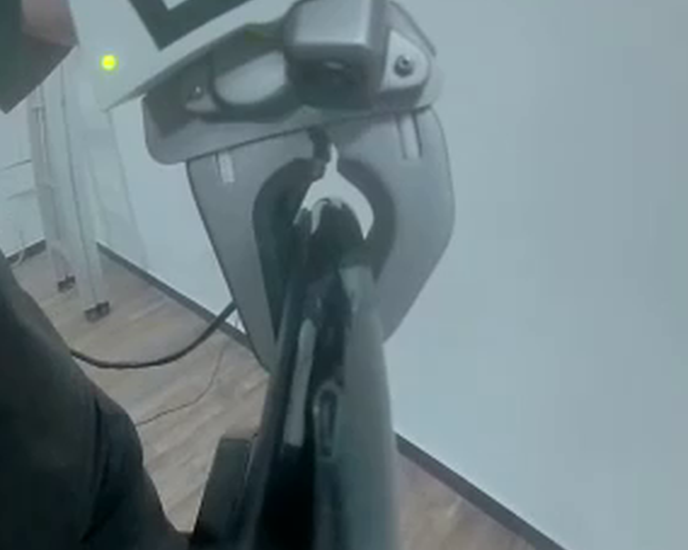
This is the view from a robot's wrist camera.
When the point at 553,98 and the point at 398,115 are compared by distance to the camera, the closer is the point at 398,115.
The point at 500,337 sits 81.8cm from the camera.
The point at 56,105 is farther from the camera than the point at 398,236 by 128.3cm.
In terms of distance to the camera, between the point at 500,282 and the point at 187,400 the larger belongs to the point at 187,400.
The point at 500,282 and the point at 500,337 are 13.2cm apart.
The Euclidean distance from the point at 187,400 to the point at 56,105 measures 150.2cm.
